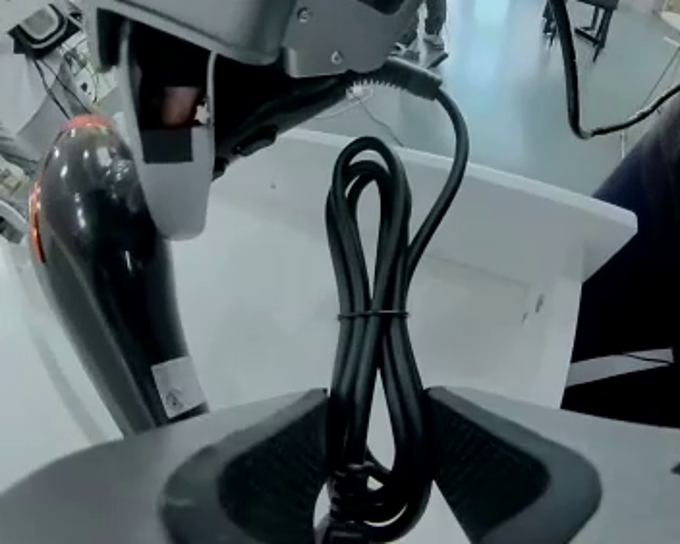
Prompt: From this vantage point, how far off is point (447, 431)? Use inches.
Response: roughly 3.7in

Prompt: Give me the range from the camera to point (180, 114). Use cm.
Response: roughly 9.4cm

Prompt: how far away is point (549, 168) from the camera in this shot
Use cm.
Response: roughly 118.3cm

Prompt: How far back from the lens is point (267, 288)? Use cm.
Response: roughly 28.7cm

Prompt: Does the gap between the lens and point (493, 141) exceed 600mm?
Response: yes

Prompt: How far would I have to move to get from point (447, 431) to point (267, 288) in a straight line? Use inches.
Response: roughly 8.8in

